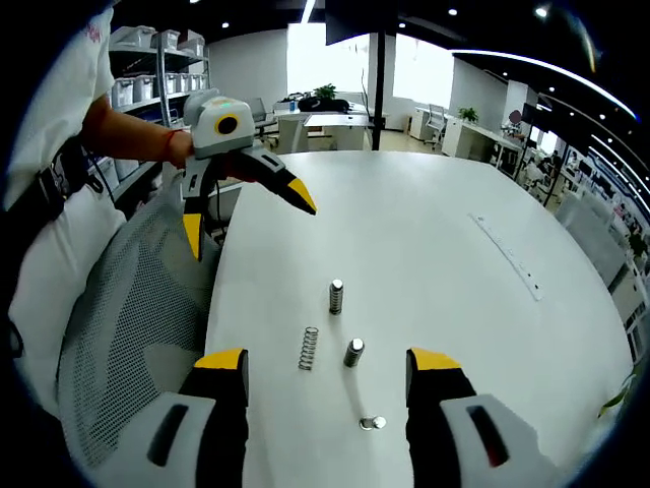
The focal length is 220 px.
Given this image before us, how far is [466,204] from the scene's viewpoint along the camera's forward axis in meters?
0.494

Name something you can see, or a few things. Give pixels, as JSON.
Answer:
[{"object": "windows", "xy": [340, 57]}]

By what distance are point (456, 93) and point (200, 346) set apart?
6.014 metres

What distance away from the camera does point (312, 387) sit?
20.4cm

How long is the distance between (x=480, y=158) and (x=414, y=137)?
1.589m

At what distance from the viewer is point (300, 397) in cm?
19.6

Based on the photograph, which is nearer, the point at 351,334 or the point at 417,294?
the point at 351,334

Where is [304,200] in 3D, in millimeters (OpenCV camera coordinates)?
(-28, -61, 245)

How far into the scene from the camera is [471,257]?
0.349 meters

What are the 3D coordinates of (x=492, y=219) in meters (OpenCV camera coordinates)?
(0.443, -0.091, 0.453)

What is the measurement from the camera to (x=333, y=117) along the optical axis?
0.923 meters

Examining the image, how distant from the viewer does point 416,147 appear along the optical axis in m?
3.413

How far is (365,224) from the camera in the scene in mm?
415

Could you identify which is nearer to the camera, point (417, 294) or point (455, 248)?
point (417, 294)

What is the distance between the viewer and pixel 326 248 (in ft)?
1.197

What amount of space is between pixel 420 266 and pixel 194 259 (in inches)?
14.78

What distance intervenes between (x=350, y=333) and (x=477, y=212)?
477 mm

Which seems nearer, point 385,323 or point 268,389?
point 268,389
